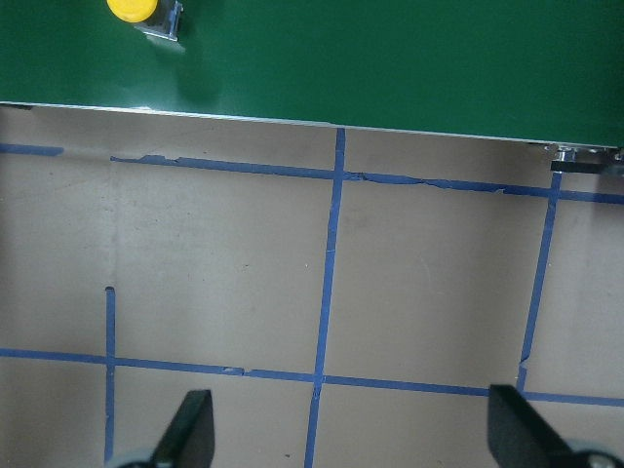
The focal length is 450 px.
Query: What is the depth value of the point at 523,347 (cm)? Just the number.
Result: 52.7
Query: Give the depth of the point at 152,34 relative to the camera. In cm, please. Just the number.
Result: 39.6
Query: The point at 523,347 to the point at 579,84, how far (cm)? Just the number.
Result: 29.3
Query: How long would a straight line from the point at 307,139 to the point at 152,34 be (cm)? Just the number.
Result: 17.9
Query: Could you work out the distance between the point at 269,257 and the point at 508,166 (cm)? Just the number.
Result: 28.0
